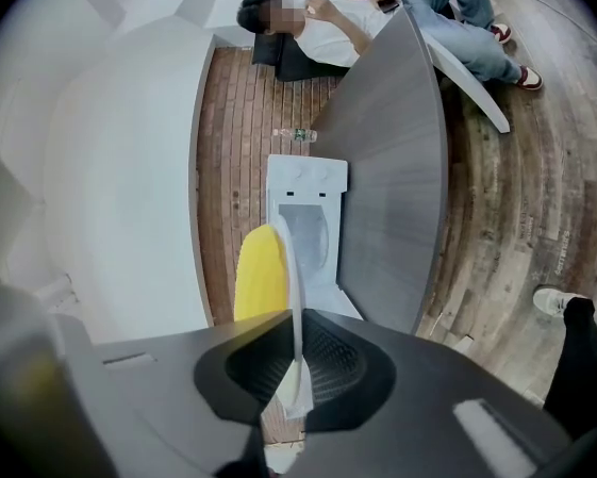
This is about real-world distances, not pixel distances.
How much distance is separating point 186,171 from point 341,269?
2.796 ft

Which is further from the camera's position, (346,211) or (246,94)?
(246,94)

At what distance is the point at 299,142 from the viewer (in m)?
0.865

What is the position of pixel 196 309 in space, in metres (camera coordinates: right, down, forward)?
(-0.627, 0.434, 0.857)

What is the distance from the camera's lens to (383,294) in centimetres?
33.6

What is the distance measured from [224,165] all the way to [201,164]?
136 mm

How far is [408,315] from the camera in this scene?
0.856 feet

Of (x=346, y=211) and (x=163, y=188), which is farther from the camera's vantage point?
(x=163, y=188)

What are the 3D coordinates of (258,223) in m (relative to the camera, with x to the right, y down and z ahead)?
(-0.240, -0.094, 0.936)

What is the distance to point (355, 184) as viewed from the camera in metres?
0.437

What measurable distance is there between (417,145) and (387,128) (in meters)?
0.102

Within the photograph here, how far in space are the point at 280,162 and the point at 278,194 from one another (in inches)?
3.68

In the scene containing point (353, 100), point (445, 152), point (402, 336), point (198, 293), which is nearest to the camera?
point (402, 336)

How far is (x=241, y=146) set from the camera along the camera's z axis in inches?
32.13

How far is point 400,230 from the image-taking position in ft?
0.938

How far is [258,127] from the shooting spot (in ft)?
2.640

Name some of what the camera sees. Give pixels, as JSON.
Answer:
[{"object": "corn", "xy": [255, 277]}, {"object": "plate", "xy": [295, 281]}]

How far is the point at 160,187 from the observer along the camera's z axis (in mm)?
674
